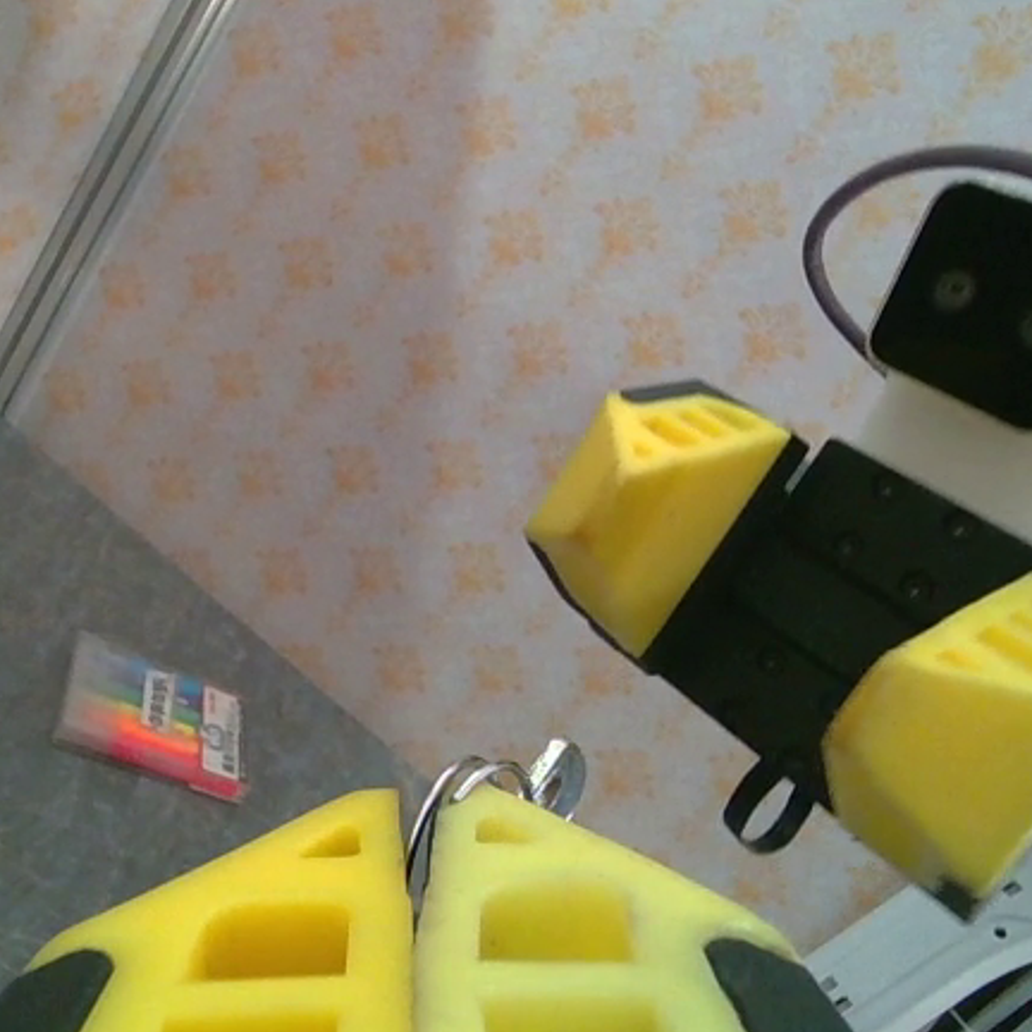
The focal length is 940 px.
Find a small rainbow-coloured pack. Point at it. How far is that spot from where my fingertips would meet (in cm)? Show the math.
Where the fingertips would meet: at (432, 834), depth ≈ 9.4 cm
Small rainbow-coloured pack: at (137, 713), depth ≈ 63.5 cm
Forward = object depth − fingertip depth = 63.5 − 9.4 = 54.1 cm
Right of the fingertips ≈ -19.3 cm
Down from the fingertips ≈ 11.8 cm
Total distance = √(forward² + right² + down²) = √(54.1² + (-19.3)² + 11.8²) = 58.6 cm
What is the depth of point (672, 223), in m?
0.741
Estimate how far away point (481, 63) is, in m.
0.764
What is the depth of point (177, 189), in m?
0.859
